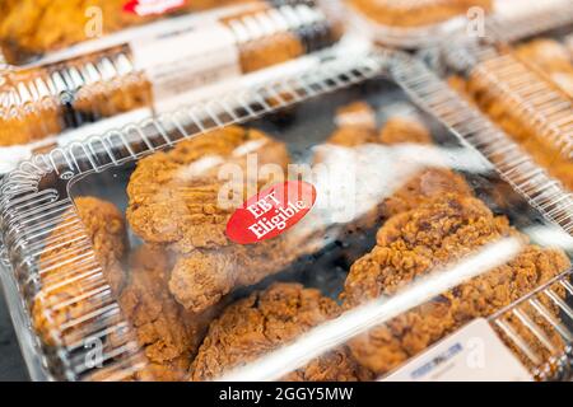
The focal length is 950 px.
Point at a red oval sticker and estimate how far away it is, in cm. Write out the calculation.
Location: (271, 211)
Opposite edges: (227, 235), (315, 188)
Span in pixels = √((315 - 227)² + (235 - 188)²) = 100 px
Actual span ≈ 4.4 cm
Depth = focal length × actual span / span in pixels = 950 × 4.4 / 100 = 41.8 cm
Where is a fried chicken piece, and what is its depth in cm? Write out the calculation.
Location: (427, 253)
Opposite edges: (350, 342), (518, 233)
Span in pixels = √((518 - 350)² + (342 - 233)²) = 200 px
Actual span ≈ 8.6 cm
Depth = focal length × actual span / span in pixels = 950 × 8.6 / 200 = 40.9 cm
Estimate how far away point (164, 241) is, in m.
0.40
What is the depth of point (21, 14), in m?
0.48
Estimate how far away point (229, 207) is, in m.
0.41
